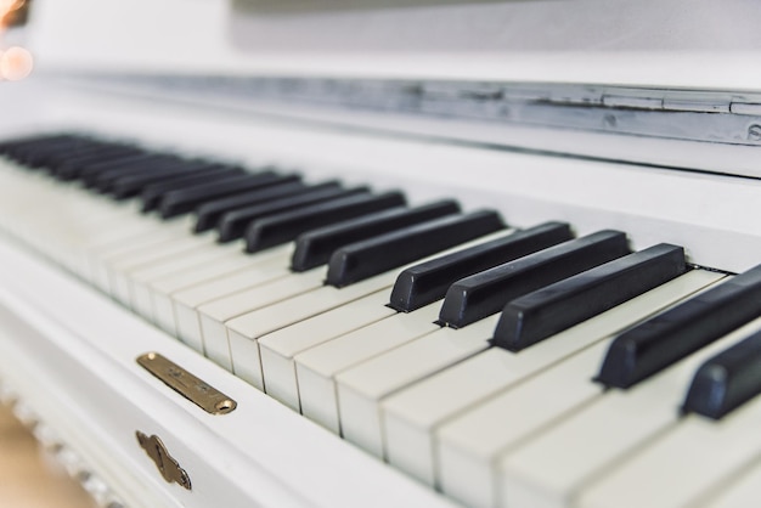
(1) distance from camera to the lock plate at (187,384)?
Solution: about 0.449m
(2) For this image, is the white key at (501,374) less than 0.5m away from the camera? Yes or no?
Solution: yes
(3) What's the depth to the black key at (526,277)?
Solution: about 0.438m
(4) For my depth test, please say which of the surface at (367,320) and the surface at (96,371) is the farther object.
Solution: the surface at (96,371)
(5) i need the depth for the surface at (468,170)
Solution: about 0.553m
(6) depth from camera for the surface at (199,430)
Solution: about 0.432m
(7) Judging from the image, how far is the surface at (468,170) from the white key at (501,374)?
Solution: about 0.189m
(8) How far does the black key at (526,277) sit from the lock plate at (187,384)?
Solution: about 0.126m
